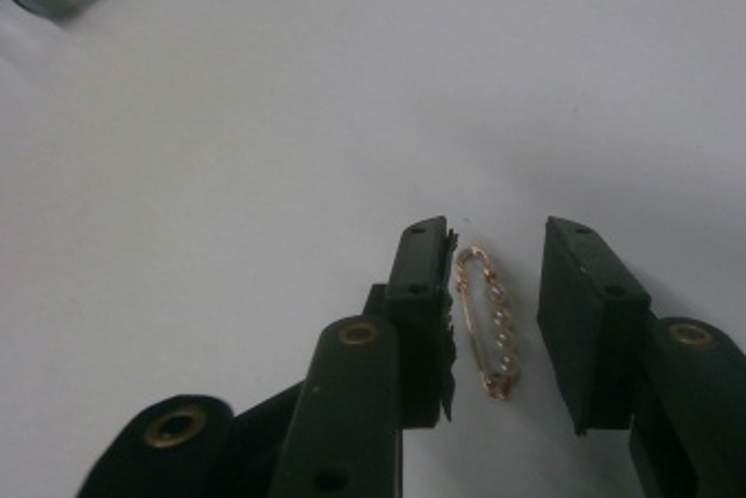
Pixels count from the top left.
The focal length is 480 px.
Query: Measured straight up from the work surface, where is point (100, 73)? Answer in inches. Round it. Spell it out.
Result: zero inches
